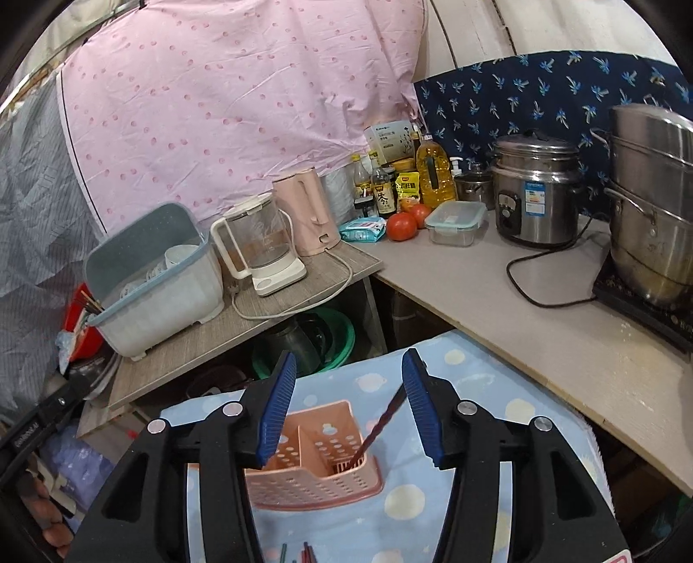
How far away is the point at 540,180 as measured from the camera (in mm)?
431

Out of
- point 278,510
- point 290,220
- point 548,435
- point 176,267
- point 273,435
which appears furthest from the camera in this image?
point 290,220

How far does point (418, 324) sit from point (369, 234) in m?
0.325

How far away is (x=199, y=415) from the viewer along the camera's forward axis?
0.443 metres

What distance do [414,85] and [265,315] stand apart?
106.9cm

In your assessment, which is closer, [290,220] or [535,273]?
[535,273]

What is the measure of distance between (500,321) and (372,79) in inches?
37.23

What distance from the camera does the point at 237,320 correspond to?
1.949ft

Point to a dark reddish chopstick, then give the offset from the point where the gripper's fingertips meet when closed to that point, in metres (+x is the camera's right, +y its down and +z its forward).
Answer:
(377,428), offset (0.023, 0.078, 0.073)

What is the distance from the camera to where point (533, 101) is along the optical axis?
499mm

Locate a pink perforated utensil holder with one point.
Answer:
(312, 472)

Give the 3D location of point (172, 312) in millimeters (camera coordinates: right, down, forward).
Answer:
(-426, 50, 550)

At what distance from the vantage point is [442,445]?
6.3 cm

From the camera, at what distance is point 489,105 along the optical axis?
65.3cm

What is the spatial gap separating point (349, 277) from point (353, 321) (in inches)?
12.97

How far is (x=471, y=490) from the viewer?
0.044 m

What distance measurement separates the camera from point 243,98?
2.083 feet

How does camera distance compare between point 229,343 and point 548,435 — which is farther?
point 229,343

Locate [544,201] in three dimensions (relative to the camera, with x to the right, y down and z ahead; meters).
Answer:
(0.434, -0.200, 0.453)
